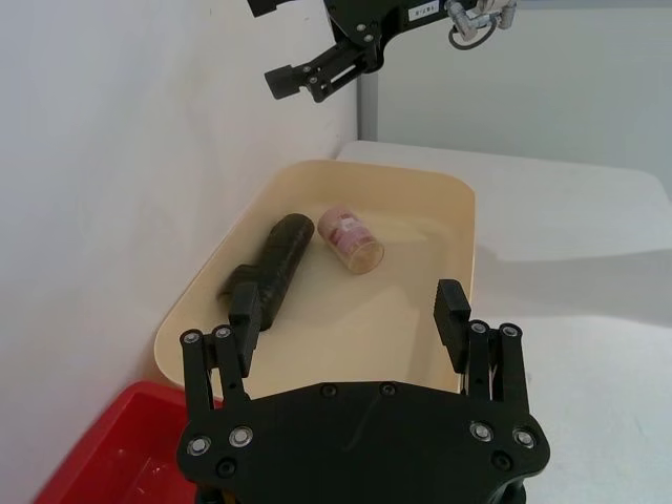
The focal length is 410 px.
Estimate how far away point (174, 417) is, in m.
0.298
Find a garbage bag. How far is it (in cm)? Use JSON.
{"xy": [275, 263], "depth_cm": 43.9}
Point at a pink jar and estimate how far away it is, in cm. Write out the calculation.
Pixel: (351, 238)
Edge pixels: (326, 212), (374, 268)
Apparent size = sqrt((374 - 326)^2 + (268 - 212)^2) = 74 px
Real size ≈ 9.0 cm
Distance from the camera = focal length * real size / apparent size = 410 * 9.0 / 74 = 49.9 cm
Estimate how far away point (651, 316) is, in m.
0.439
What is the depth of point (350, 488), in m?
0.093
